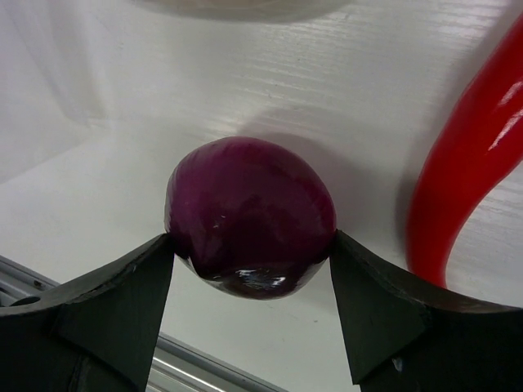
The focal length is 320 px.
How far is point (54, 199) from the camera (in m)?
0.25
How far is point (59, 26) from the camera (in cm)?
18.5
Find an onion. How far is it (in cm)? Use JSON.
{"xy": [251, 216], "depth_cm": 11.9}
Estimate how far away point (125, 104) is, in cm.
19.1
